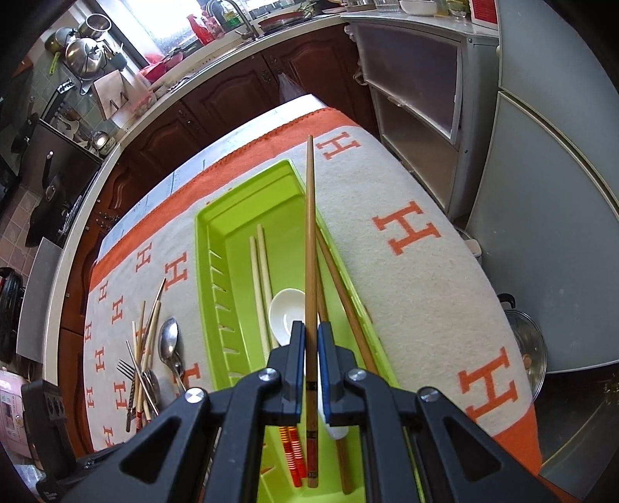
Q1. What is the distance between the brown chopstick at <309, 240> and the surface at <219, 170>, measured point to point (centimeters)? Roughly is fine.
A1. 29

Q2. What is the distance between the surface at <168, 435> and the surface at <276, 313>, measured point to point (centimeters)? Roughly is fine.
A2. 14

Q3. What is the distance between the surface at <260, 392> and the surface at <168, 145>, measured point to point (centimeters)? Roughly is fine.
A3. 112

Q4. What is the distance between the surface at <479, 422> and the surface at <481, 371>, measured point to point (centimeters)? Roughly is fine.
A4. 4

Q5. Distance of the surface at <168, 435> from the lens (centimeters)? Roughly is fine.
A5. 5

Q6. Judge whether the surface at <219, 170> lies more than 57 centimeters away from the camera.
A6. no

